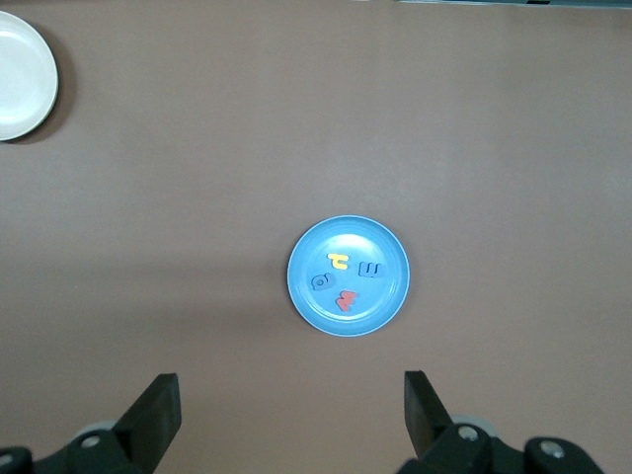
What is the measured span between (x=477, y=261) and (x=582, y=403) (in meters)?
0.313

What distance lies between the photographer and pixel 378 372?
0.647 m

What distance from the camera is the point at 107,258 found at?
62.8 cm

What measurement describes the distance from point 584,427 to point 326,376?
1.504 feet

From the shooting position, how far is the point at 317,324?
2.035 feet

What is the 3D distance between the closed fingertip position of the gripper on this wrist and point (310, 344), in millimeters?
493

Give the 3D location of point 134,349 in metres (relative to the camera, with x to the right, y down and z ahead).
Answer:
(-0.308, 0.186, 0.637)

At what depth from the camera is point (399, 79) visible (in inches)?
24.37

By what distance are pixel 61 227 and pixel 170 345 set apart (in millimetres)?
263

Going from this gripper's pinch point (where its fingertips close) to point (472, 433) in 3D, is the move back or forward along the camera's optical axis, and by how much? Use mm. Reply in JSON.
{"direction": "back", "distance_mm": 61}

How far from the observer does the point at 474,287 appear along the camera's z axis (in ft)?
2.103

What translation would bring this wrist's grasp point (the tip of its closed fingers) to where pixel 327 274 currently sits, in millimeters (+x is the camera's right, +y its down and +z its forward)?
(26, -1, 467)

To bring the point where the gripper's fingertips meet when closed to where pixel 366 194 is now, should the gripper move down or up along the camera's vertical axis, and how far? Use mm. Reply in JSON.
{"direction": "up", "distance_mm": 133}

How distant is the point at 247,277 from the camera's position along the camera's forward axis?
2.080 feet

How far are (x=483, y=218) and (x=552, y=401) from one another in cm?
34.1

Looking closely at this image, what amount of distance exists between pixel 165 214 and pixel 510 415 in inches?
26.68

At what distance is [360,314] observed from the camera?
63.3cm

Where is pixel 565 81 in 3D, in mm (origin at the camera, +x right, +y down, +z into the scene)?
(407, -259, 623)

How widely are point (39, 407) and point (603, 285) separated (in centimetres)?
98.0

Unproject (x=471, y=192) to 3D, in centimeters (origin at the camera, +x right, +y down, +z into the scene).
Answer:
(25.4, -7.7, 63.2)

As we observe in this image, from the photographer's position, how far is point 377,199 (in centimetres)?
63.0

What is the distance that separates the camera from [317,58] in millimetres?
615
